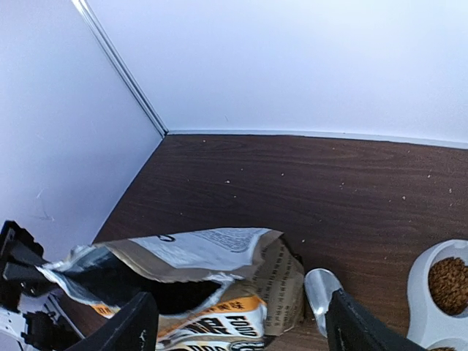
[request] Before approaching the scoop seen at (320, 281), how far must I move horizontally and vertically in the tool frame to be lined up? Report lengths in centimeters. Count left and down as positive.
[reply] -11.8, 18.7
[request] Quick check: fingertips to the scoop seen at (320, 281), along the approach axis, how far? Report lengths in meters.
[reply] 0.172
